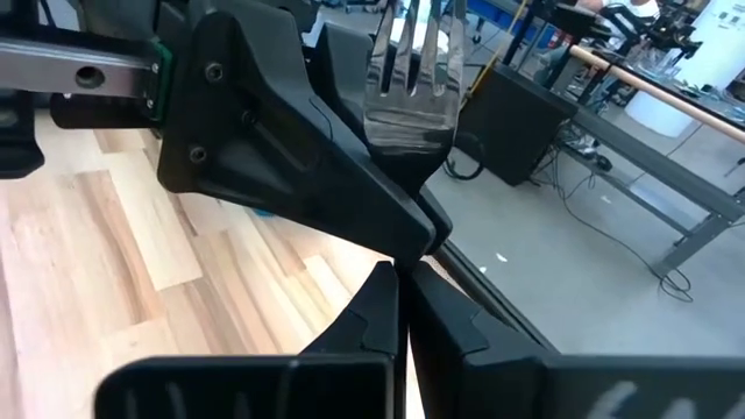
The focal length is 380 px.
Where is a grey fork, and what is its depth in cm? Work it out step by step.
Location: (412, 108)
Endpoints: (366, 92), (459, 100)
Apparent size = √((459 - 366)² + (100 - 92)²) = 93 px
True size ≈ 2.4 cm
Distance = focal length × true size / apparent size = 380 × 2.4 / 93 = 9.8 cm
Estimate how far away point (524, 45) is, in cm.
336.3
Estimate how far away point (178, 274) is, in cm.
34.9
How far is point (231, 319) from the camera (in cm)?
33.2
